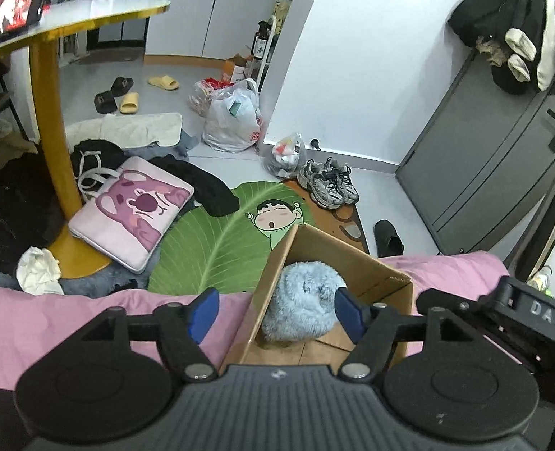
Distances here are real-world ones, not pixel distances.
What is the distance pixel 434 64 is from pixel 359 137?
58.4 cm

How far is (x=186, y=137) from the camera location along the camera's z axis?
3.824 ft

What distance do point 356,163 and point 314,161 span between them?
1.164 ft

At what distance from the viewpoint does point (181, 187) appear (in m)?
0.879

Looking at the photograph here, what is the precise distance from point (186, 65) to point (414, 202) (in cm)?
190.3

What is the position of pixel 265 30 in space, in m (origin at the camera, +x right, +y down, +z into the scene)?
(-0.058, -0.941, 1.040)

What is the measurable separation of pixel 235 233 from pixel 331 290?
0.678 m

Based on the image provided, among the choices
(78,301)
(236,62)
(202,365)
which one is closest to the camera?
(202,365)

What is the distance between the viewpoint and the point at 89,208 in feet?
2.183

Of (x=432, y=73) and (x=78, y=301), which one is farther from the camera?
(x=432, y=73)

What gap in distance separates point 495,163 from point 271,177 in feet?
3.519

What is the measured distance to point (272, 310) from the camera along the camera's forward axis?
9.89 inches

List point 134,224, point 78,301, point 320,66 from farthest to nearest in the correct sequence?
point 320,66 > point 134,224 > point 78,301

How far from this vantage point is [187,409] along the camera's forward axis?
0.045 meters

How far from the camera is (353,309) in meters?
0.110

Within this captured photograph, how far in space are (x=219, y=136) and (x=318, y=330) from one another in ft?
3.455

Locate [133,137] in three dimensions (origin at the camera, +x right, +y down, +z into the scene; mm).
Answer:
(-661, -408, 1059)

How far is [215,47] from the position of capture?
1.718m

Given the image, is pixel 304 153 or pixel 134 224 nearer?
pixel 134 224

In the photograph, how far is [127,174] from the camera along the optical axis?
79.0 centimetres

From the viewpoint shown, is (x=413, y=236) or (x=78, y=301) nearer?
(x=78, y=301)

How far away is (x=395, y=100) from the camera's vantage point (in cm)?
113.6

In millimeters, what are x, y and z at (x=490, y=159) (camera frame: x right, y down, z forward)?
(1003, -317, 941)
